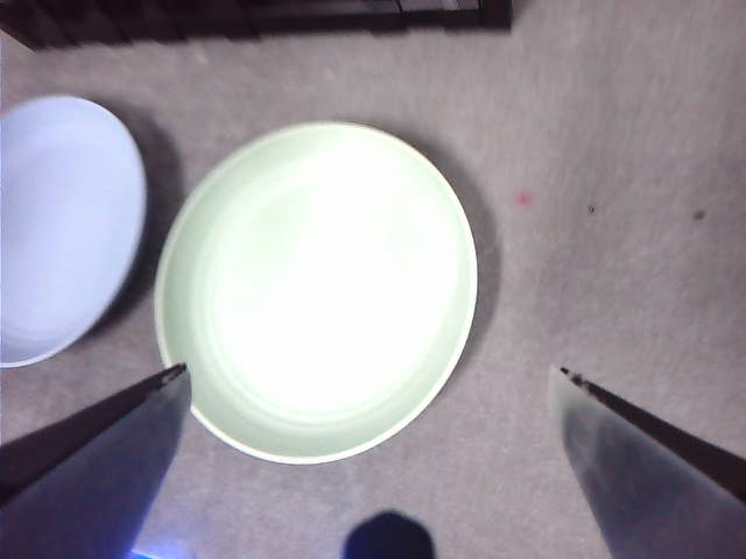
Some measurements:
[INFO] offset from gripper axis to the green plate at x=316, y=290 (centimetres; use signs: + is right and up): [-4.2, -5.5]
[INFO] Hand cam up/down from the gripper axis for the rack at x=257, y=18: up
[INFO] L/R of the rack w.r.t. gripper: left
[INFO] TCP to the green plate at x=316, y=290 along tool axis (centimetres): 20.1
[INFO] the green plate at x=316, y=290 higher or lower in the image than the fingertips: higher
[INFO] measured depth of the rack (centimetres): 36.6
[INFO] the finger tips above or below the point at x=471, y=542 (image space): above
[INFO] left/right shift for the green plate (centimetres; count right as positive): -4.2
